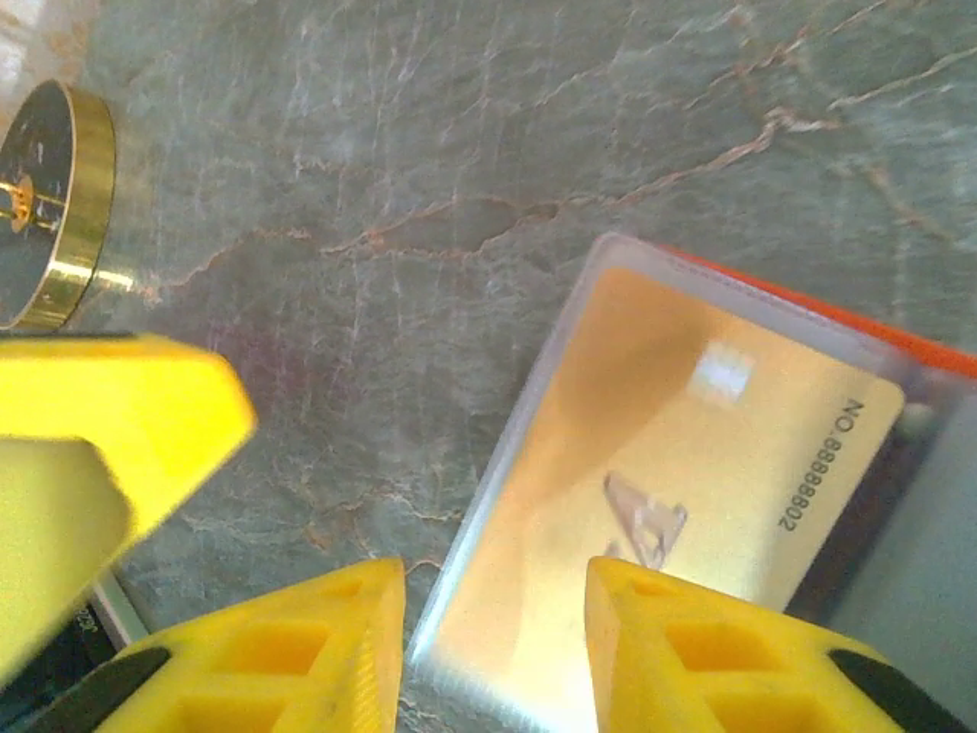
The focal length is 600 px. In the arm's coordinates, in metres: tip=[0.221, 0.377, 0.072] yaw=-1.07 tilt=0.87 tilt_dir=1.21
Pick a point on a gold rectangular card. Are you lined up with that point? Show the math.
Gold rectangular card: pixel (687, 460)
Going straight down, the gripper lands at: (599, 558)
Error right in the picture ≈ 0.019 m
Error up in the picture ≈ 0.019 m
Picture right, in the arm's axes = (cos(yaw), sin(yaw)) = (cos(-1.07), sin(-1.07)) = (0.480, -0.877)
Picture up, in the arm's axes = (-sin(yaw), cos(yaw)) = (0.877, 0.480)
Move = error right · picture right + error up · picture up = 0.019 · (0.480, -0.877) + 0.019 · (0.877, 0.480) = (0.026, -0.008) m
New position = tip + move = (0.221, 0.377) + (0.026, -0.008) = (0.247, 0.369) m
Length of the move = √(0.026² + (-0.008)²) = 0.027 m
Lined up (within 0.02 m)? 0.027 ≥ 0.02, so no
